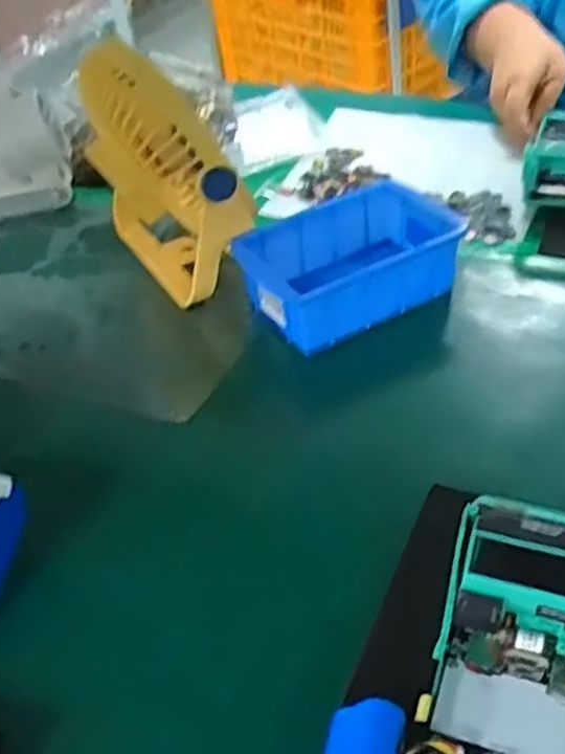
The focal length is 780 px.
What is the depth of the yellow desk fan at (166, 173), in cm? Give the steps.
Edges: (82, 58), (217, 280)
Actual size ≈ 19.2 cm
Apparent size = √((217 − 82)² + (280 − 58)²) = 260 px
Distance from the camera = focal length × actual size / apparent size = 780 × 19.2 / 260 = 57.6 cm
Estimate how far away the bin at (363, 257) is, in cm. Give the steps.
Edges: (254, 305), (461, 216)
Actual size ≈ 16.4 cm
Apparent size = √((461 − 254)² + (305 − 216)²) = 225 px
Distance from the camera = focal length × actual size / apparent size = 780 × 16.4 / 225 = 56.9 cm
